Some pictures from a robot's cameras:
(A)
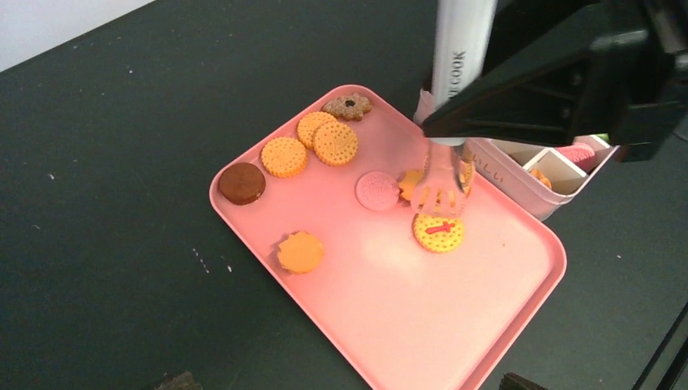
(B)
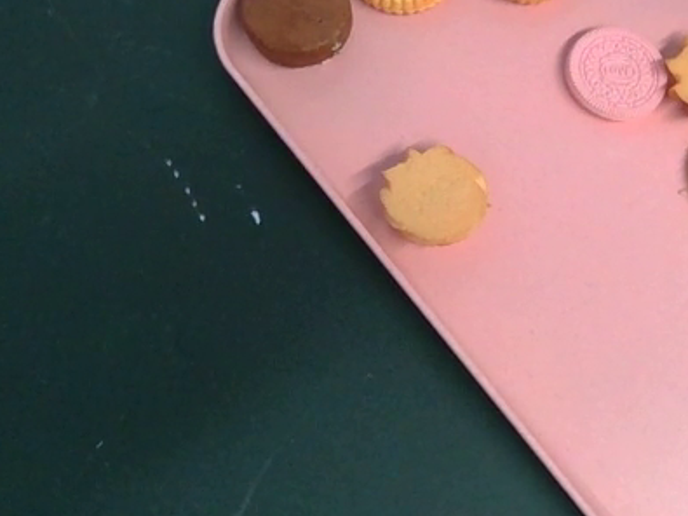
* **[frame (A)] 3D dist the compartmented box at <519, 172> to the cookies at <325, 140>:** 19 cm.
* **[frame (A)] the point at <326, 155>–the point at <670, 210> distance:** 36 cm.
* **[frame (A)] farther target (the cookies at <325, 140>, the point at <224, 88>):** The point at <224, 88>.
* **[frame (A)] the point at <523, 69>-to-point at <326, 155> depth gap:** 22 cm.
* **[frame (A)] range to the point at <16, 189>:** 37 cm.
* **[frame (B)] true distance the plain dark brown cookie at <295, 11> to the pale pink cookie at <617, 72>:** 14 cm.
